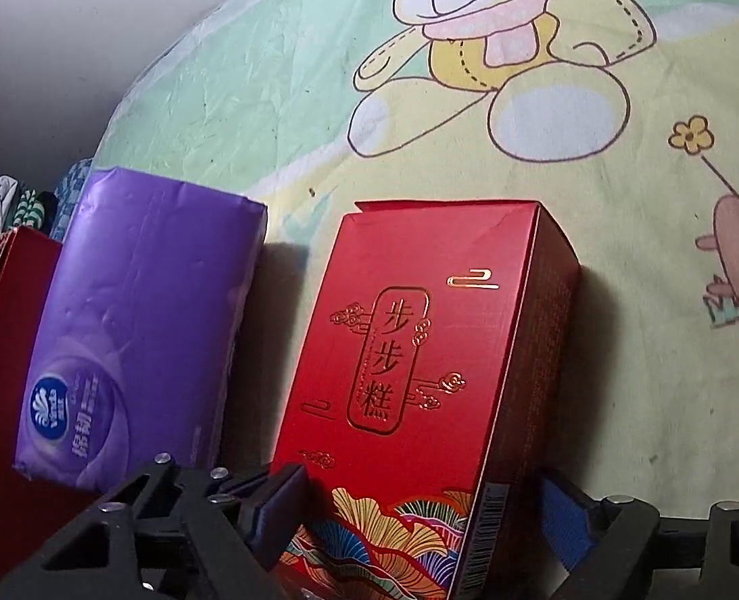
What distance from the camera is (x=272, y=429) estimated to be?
22.5cm

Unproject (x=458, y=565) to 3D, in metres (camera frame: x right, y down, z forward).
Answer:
(0.020, 0.062, 0.106)

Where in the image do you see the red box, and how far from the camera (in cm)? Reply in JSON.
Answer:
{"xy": [422, 381], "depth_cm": 12.5}

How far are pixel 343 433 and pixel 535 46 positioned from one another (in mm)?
198

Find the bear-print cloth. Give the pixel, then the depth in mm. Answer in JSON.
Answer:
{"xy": [727, 401], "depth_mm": 119}

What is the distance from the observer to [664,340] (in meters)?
0.138

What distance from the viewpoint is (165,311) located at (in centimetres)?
20.4

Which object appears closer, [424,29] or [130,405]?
[130,405]

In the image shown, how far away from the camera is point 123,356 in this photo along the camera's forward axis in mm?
193

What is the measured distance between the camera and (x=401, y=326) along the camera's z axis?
13.5 centimetres

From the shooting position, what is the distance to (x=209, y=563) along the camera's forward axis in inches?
2.63

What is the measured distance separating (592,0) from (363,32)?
0.510 ft

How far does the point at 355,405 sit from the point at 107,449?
0.390 feet

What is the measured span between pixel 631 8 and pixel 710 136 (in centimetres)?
8.8

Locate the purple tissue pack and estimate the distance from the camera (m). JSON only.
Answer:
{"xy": [138, 320], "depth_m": 0.199}

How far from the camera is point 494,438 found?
112mm

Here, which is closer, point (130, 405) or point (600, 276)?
point (600, 276)

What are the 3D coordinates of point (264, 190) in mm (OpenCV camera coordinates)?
(-64, -67, 298)

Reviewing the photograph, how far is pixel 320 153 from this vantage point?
278mm

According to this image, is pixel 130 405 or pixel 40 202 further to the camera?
pixel 40 202
